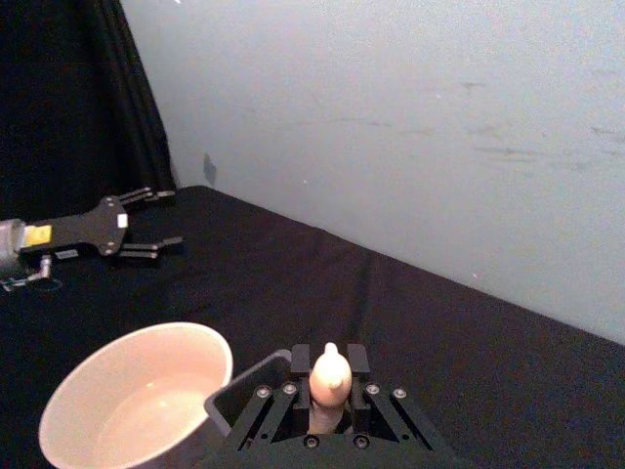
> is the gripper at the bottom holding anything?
yeah, it seems to have a pale, rounded object with a narrow tip between its fingers.
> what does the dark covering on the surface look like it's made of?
it looks like black fabric.
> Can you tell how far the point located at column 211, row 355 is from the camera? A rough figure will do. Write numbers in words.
Thirty-two centimetres.
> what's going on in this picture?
a wrist camera looks over a black-covered surface with a pale pinkish bowl, a dark tray-like object and another robot arm off to the left, next to a scuffed grey wall.
